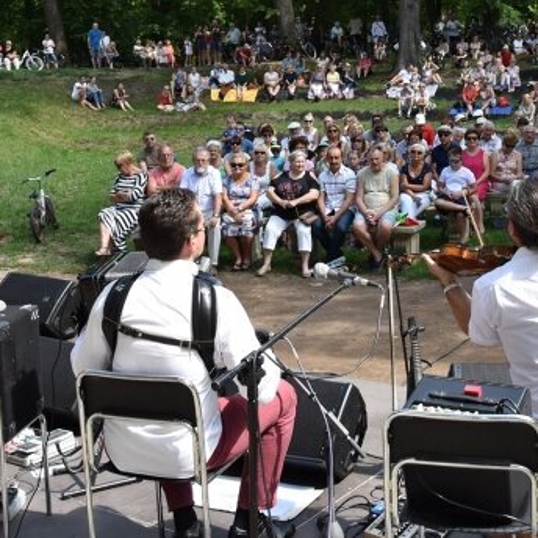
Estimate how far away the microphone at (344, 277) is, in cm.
451.6
